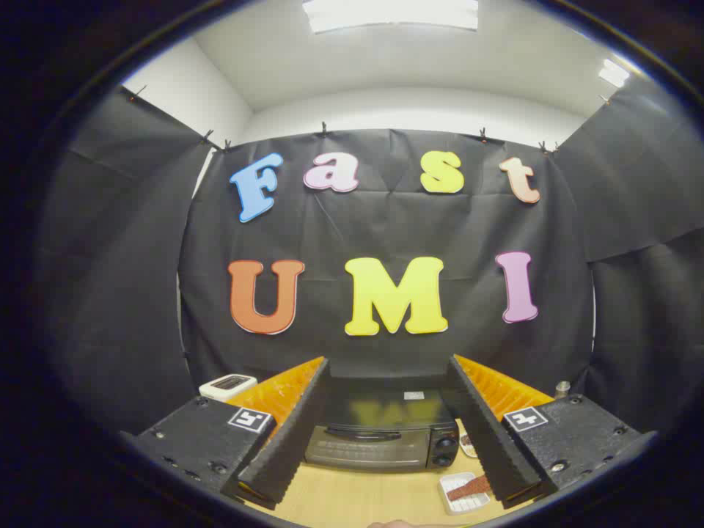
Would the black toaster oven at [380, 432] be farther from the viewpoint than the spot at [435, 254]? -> No
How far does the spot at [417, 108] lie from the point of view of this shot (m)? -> Estimated at 1.213 meters.
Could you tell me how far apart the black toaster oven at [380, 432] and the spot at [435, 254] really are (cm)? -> ~65.2 centimeters
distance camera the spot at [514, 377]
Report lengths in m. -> 0.598 meters from the camera.
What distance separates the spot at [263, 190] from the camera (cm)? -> Depth: 90.5 centimeters.
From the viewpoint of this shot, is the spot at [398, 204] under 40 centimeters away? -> No
